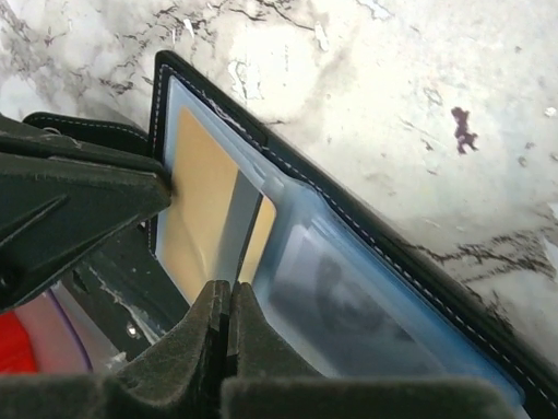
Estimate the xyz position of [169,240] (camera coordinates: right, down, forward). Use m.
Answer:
(-0.047, 0.013, 0.199)

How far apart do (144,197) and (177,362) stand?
100 millimetres

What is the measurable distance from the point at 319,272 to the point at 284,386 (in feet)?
0.334

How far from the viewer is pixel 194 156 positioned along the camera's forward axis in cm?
16.4

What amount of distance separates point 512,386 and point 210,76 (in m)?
0.119

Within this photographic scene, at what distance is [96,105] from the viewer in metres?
0.222

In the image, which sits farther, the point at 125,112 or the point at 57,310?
the point at 57,310

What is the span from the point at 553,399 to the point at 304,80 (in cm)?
9.1

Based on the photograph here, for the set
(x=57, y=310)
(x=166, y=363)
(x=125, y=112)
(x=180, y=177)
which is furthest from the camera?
(x=57, y=310)

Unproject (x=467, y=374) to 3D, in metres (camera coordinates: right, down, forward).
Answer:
(0.043, 0.037, 0.108)

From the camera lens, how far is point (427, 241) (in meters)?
0.113

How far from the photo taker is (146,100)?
0.186 metres

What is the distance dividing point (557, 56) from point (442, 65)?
0.067ft

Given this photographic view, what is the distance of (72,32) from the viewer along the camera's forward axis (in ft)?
0.700

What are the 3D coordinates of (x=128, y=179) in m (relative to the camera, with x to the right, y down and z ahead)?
(-0.054, -0.011, 0.167)

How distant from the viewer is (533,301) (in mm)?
99

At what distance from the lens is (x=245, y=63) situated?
13.8 cm

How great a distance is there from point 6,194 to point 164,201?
54 mm

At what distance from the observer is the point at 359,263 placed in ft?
0.402

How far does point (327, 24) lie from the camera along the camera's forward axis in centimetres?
11.3

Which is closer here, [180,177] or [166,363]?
[166,363]

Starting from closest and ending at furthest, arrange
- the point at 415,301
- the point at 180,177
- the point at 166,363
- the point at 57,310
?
the point at 166,363 < the point at 415,301 < the point at 180,177 < the point at 57,310

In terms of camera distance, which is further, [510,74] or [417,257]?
[417,257]
